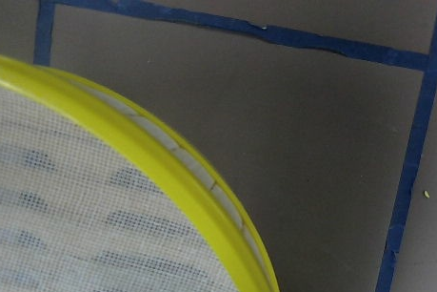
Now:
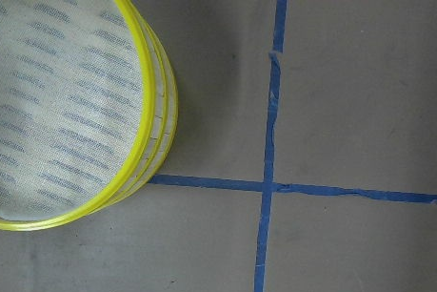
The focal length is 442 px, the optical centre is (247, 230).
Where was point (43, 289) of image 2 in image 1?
out of view
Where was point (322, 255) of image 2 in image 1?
out of view
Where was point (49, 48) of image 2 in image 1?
out of view
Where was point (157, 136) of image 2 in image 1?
out of view
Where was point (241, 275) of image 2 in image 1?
out of view
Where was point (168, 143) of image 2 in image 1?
out of view
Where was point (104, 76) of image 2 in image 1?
out of view
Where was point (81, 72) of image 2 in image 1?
out of view
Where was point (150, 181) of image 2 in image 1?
out of view
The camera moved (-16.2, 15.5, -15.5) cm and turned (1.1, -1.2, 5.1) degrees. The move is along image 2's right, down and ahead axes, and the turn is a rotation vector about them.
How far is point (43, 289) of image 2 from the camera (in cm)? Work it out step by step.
Same point in image 1: out of view, so can't triangulate
Estimated depth ≈ 47.9 cm
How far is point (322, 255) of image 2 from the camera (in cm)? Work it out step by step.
Same point in image 1: out of view, so can't triangulate
Estimated depth ≈ 47.2 cm
